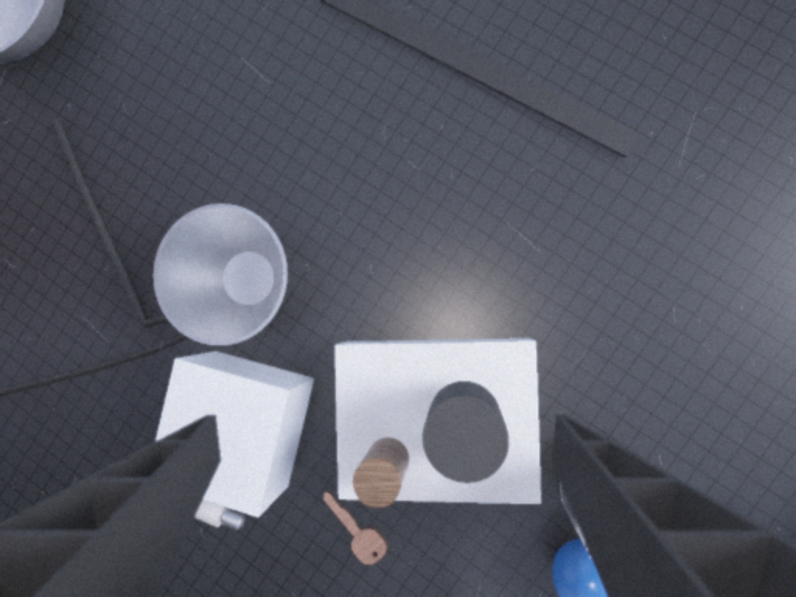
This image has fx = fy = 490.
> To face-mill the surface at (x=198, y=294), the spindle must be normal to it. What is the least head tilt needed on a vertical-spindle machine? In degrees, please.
60
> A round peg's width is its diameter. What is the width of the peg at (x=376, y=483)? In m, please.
0.025
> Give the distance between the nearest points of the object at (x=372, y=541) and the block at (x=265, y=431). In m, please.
0.025
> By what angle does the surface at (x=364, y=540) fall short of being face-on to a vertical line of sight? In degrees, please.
1
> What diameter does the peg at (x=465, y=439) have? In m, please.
0.041
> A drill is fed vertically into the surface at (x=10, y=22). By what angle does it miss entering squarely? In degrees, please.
0
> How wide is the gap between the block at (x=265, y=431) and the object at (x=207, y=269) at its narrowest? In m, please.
0.012
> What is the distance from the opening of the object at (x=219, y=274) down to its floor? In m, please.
0.039
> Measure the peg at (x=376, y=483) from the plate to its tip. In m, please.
0.041
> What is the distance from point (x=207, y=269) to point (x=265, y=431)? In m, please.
0.113
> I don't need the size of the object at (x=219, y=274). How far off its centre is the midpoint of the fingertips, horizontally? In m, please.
0.131
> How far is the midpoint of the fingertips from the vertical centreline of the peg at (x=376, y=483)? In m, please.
0.049
